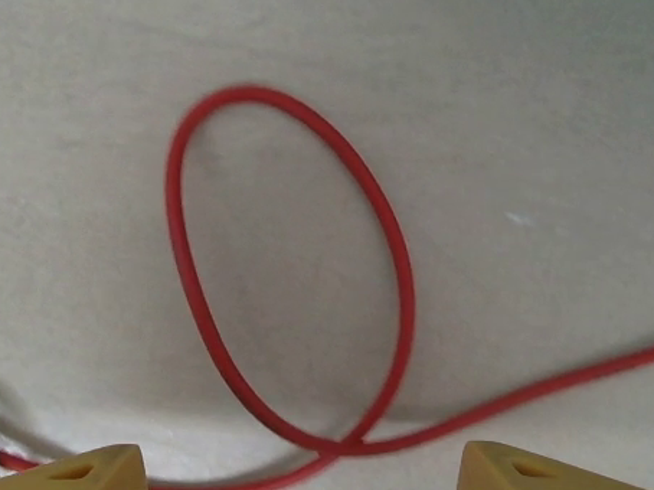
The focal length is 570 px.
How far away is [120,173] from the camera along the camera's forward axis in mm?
113

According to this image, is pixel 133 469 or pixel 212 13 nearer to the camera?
pixel 133 469

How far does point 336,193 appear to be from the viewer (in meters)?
0.116

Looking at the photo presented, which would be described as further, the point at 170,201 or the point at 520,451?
the point at 170,201

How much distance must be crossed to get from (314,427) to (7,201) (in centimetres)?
7.9

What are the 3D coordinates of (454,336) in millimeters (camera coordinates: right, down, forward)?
(27, 19, 120)

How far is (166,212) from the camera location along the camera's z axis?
114 millimetres

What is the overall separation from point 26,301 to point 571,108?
0.387 ft

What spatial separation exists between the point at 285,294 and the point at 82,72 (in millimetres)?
60

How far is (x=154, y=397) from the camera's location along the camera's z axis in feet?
0.388

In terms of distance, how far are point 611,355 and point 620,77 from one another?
0.187ft

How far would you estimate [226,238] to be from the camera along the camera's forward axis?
11.6cm

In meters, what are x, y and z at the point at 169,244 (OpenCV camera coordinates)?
(-0.032, 0.000, 0.115)

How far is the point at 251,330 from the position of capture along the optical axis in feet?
0.386

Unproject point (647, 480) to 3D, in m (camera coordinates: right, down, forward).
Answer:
(0.070, 0.052, 0.125)

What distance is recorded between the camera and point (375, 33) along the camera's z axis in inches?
4.45

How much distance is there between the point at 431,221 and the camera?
11.7cm

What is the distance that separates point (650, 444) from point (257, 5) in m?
0.124

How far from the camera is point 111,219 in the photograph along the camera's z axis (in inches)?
4.49
